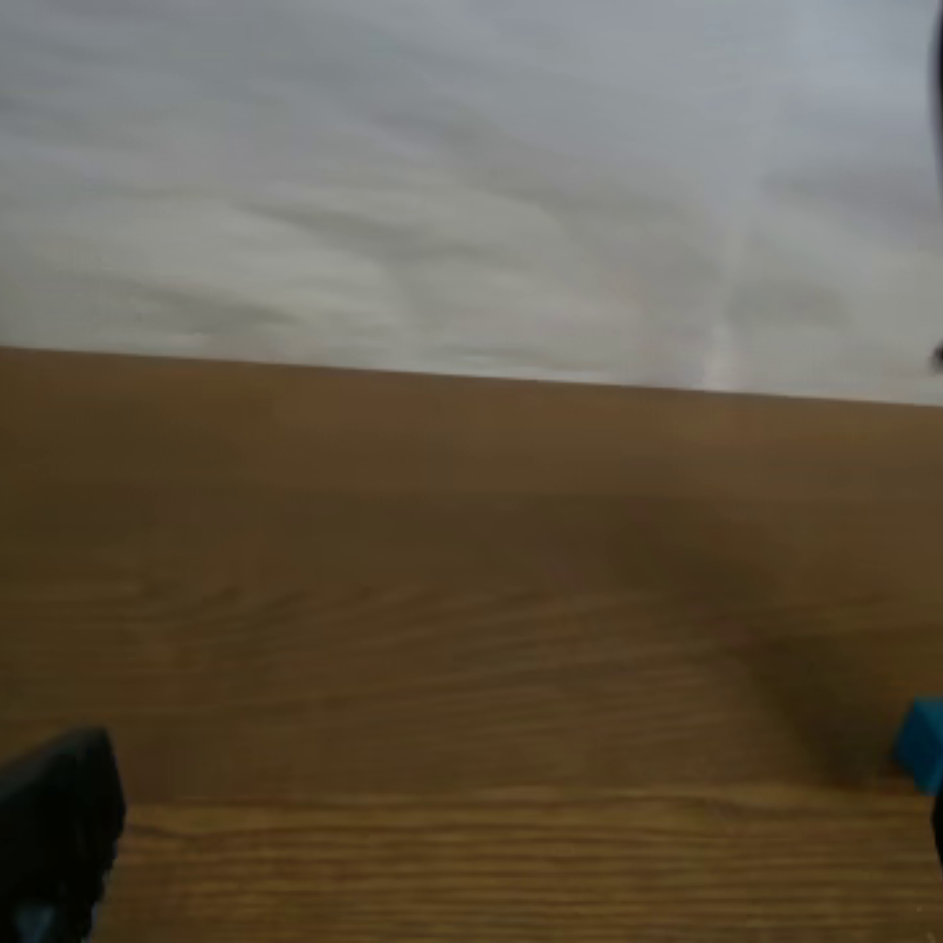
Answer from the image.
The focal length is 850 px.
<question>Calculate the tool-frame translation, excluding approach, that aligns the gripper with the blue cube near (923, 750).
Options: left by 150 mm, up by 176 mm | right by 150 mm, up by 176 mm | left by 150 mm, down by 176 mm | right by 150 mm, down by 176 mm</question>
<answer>right by 150 mm, down by 176 mm</answer>
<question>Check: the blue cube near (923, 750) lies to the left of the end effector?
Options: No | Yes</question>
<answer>No</answer>
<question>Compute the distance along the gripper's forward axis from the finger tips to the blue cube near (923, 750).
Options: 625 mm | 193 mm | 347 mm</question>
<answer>193 mm</answer>
